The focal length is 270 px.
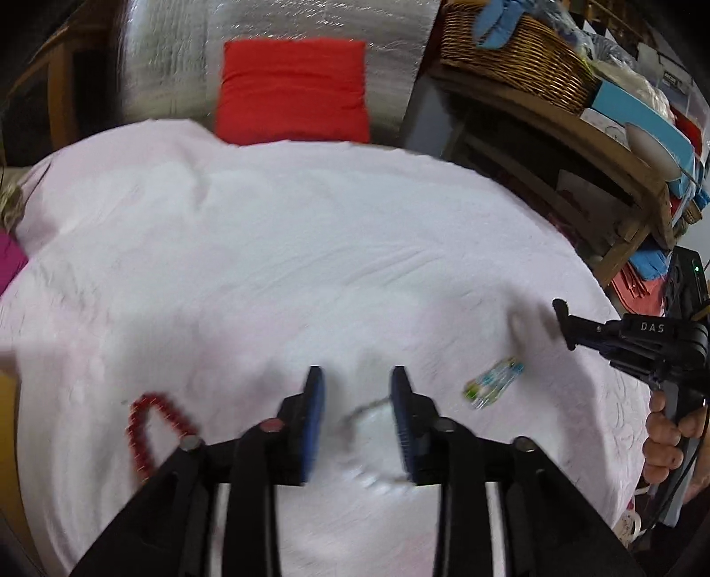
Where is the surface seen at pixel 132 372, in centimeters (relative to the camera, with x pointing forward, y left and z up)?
(13.6, 15.3, -4.8)

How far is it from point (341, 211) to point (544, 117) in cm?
53.4

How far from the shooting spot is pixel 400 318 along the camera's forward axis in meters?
0.204

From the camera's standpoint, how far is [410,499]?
4.86 inches

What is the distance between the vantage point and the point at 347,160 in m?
0.416

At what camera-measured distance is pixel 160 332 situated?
0.521 ft

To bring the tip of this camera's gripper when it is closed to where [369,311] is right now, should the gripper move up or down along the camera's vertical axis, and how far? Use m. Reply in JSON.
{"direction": "up", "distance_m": 0.028}

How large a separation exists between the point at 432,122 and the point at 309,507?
113.9 centimetres

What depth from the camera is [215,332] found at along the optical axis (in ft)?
0.555

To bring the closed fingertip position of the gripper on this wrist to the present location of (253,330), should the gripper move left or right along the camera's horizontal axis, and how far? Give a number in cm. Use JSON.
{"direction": "left", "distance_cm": 6.9}

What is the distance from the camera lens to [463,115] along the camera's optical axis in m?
0.807

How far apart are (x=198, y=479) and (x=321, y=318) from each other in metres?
0.146

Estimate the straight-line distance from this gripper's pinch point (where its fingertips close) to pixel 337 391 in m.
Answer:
0.037

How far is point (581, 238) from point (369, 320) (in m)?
0.790

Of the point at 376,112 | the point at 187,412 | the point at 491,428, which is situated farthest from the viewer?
the point at 376,112

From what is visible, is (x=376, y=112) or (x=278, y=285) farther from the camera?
(x=376, y=112)

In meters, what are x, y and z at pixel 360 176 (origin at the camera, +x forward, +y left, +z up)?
(0.374, -0.009, 0.186)

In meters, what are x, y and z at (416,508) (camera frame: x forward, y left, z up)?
(0.120, -0.035, -0.118)

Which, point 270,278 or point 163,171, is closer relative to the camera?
point 270,278

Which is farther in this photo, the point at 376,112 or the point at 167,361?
the point at 376,112

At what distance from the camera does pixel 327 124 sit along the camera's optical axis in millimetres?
561

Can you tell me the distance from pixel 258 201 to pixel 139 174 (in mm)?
224

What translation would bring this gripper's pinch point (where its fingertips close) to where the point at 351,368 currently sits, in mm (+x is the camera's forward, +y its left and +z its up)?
(42, 2, -8)

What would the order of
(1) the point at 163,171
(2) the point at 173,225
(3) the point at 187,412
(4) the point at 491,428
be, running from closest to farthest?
1. (3) the point at 187,412
2. (4) the point at 491,428
3. (2) the point at 173,225
4. (1) the point at 163,171

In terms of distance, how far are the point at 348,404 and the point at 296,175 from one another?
312mm

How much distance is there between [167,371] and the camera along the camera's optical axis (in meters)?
0.145

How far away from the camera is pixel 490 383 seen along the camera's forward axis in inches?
7.15
